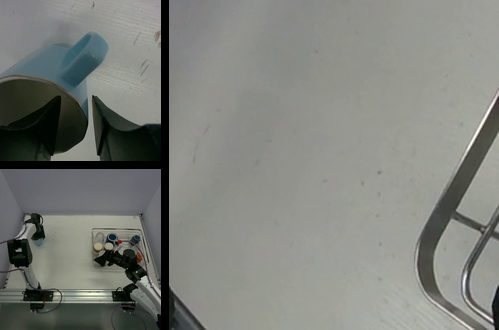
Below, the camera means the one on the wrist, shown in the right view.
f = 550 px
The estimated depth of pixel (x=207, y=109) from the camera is 22.1 inches.
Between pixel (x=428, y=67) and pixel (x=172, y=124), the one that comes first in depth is pixel (x=428, y=67).
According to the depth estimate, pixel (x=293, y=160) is 17.8 inches from the camera.
